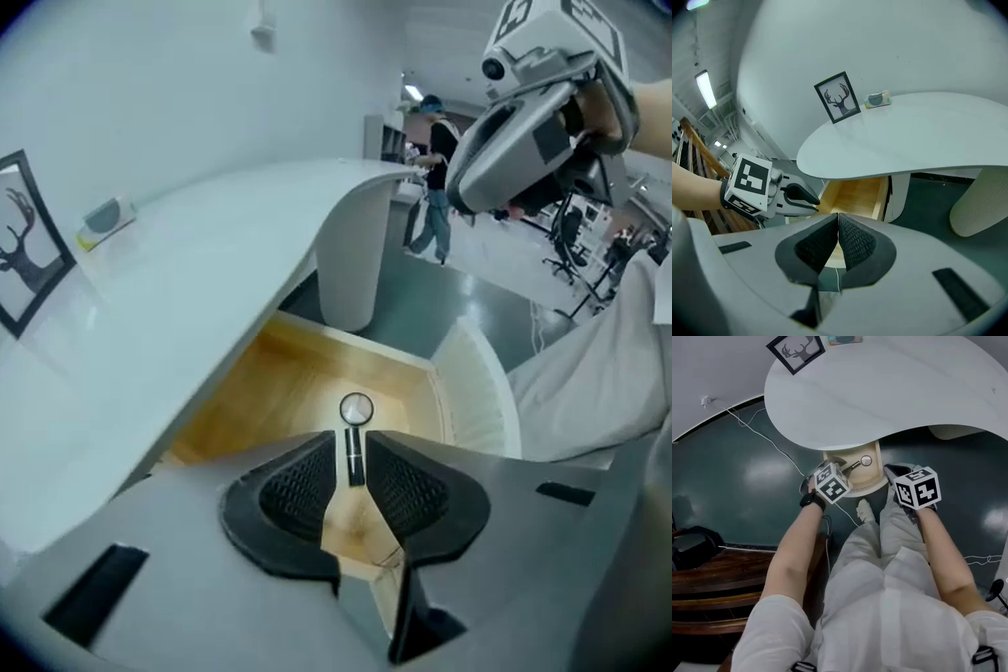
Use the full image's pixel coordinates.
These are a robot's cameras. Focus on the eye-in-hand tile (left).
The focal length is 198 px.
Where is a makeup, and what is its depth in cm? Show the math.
Position in the image: (357, 411)
Endpoints: (340, 409), (373, 409)
Apparent size = 373 - 340 = 33 px
Real size ≈ 4.7 cm
Distance from the camera = focal length · real size / apparent size = 198 · 4.7 / 33 = 28.2 cm
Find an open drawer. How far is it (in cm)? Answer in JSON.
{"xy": [266, 395], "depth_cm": 28.9}
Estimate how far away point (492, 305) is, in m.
1.238
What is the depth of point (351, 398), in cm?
28.4
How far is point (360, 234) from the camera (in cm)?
65.2
